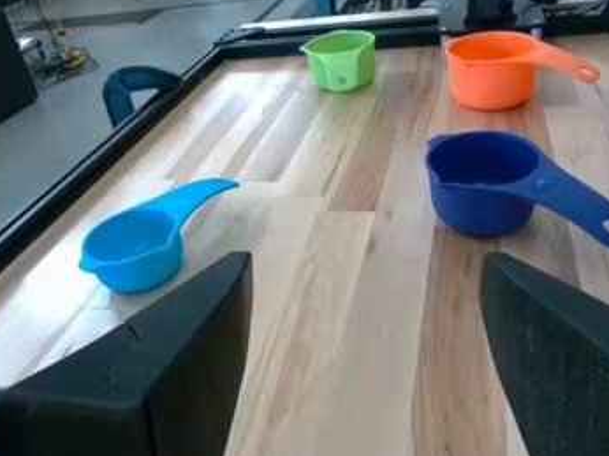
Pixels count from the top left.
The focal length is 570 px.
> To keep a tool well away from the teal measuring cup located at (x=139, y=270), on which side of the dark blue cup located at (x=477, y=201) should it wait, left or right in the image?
right
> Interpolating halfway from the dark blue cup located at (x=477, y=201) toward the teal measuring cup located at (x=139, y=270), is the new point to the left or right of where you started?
left
